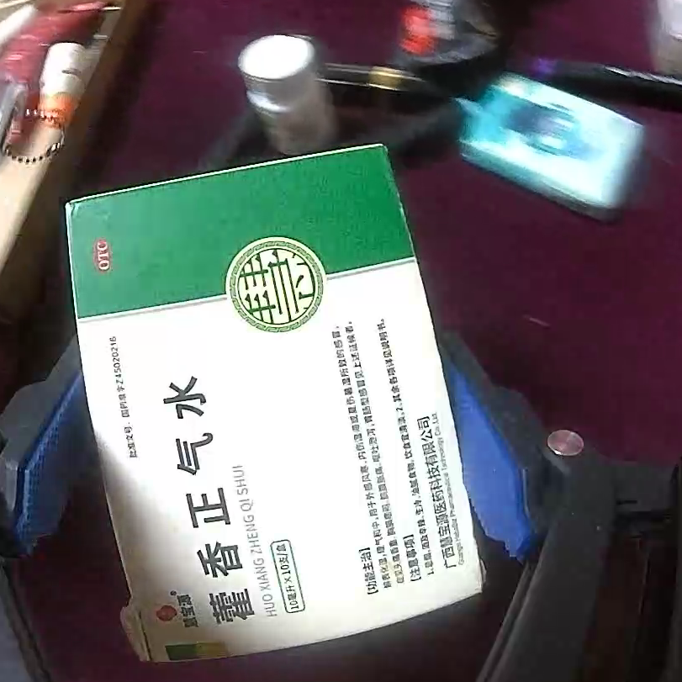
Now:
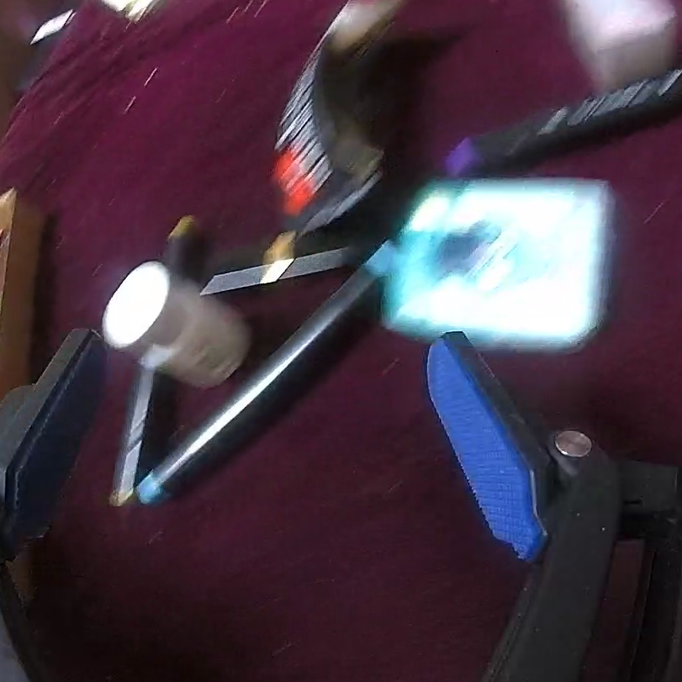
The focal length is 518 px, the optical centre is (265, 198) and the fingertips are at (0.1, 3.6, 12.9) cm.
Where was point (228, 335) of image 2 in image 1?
[322, 118]
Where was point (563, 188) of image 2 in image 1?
[614, 111]
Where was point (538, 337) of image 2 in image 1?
[571, 192]
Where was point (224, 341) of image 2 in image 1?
[319, 120]
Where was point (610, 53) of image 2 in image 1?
[671, 54]
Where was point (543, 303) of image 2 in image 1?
[580, 173]
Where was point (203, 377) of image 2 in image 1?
[284, 144]
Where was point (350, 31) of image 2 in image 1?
out of view
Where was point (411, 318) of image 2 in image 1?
[480, 147]
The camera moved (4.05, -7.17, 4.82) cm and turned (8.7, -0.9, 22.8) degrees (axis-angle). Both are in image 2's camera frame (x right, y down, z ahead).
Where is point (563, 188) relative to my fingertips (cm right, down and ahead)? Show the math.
In image 1: (614, 111)
Lens distortion: too large to triangulate
Depth by eye: about 16.7 cm
Right of the camera: about 10.9 cm
Down from the camera: about -0.4 cm
From the fingertips = (right, down, depth) - fingertips = (10.9, -0.4, 16.7) - (0.1, 3.6, 12.9) = (10.8, -4.0, 3.8) cm
Between the fingers? no
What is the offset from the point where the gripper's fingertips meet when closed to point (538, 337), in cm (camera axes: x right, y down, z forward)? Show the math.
In image 1: (571, 192)
Lens distortion: too large to triangulate
Depth by eye: about 14.8 cm
Right of the camera: about 8.9 cm
Down from the camera: about 4.6 cm
From the fingertips = (right, down, depth) - fingertips = (8.9, 4.6, 14.8) - (0.1, 3.6, 12.9) = (8.8, 1.0, 1.9) cm
Between the fingers? no
